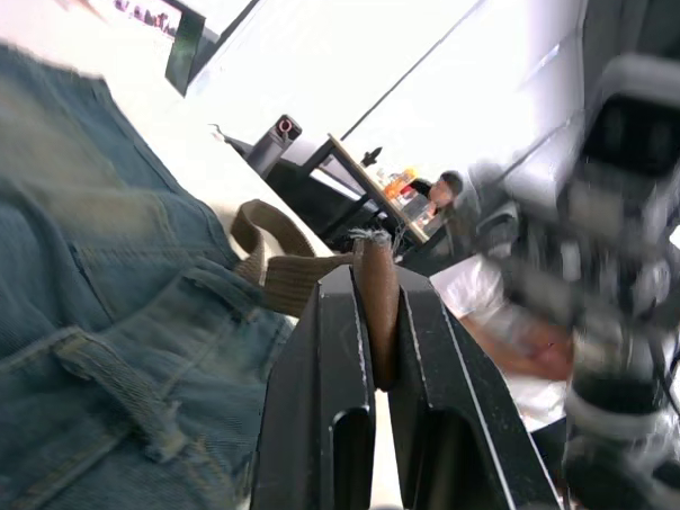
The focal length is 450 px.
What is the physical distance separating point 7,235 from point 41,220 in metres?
0.029

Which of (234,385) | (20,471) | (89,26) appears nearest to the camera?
(20,471)

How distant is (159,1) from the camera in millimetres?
829

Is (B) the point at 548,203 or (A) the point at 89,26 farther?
(A) the point at 89,26

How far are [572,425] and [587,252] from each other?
0.654 ft

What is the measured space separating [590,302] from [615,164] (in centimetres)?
5.9

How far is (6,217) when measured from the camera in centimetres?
21.6

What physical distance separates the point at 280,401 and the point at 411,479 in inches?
0.91

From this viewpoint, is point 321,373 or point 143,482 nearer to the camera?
point 321,373

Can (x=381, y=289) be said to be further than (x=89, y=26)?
No

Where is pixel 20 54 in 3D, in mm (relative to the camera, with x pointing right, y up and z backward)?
(-258, 162, -354)

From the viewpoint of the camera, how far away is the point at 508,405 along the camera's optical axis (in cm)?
6.4

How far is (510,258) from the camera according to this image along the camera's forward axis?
7.81 inches

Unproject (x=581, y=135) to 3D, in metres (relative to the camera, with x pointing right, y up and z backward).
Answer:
(0.105, 0.052, -0.197)

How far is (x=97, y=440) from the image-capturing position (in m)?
0.167

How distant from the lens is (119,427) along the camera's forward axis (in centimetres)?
17.7

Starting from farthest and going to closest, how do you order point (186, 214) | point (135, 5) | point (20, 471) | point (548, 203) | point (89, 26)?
point (135, 5), point (89, 26), point (186, 214), point (548, 203), point (20, 471)

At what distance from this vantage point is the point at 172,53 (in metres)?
0.932

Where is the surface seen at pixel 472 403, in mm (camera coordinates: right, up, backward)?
(18, -21, -63)

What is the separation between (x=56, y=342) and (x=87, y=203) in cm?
13.1

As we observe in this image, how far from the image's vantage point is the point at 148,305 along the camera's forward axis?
25.7 centimetres

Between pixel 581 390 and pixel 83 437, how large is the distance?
30.3 cm

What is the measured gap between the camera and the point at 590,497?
1.047 ft
